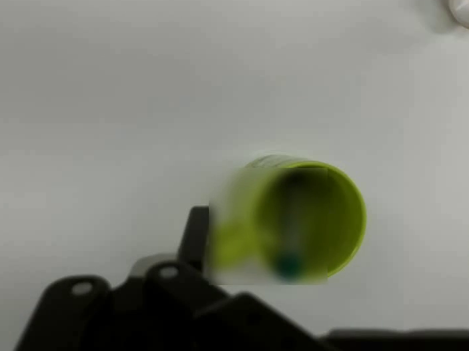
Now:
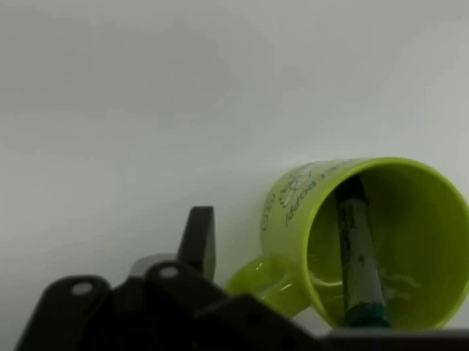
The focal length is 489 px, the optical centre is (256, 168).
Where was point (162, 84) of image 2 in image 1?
[159, 92]
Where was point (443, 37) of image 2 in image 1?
[373, 66]
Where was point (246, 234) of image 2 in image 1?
[215, 205]
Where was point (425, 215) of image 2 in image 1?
[337, 200]
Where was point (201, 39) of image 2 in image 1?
[190, 60]
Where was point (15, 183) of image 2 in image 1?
[50, 160]
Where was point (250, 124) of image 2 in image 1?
[223, 125]
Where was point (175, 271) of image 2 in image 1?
on the gripper
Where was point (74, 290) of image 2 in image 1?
on the gripper
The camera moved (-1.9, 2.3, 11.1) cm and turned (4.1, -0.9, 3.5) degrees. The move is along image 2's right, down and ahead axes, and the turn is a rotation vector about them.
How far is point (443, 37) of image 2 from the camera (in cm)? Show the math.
Same point in image 1: (373, 66)
Lens distortion: small
Corrected for the turn = (373, 66) rotated by (-4.1, 0.9, -3.5) degrees = (374, 95)
Disparity in x = 374 - 443 = -69 px
Pixels from centre = 374 - 256 = 118 px
Depth = (focal length * move right - pixels from centre * move ahead) / disparity = (489 * (-1.9) - 118 * 11.1) / (-69) = (-929.1 - 1309.8) / (-69) = -2238.9 / (-69) = 32.4 cm
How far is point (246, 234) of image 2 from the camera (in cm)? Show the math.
Same point in image 1: (215, 205)
Lens distortion: small
Corrected for the turn = (215, 205) rotated by (-4.1, 0.9, -3.5) degrees = (226, 243)
Disparity in x = 226 - 246 = -20 px
Pixels from centre = 226 - 256 = -30 px
Depth = (focal length * move right - pixels from centre * move ahead) / disparity = (489 * (-1.9) - (-30) * 11.1) / (-20) = (-929.1 - (-333)) / (-20) = -596.1 / (-20) = 29.8 cm
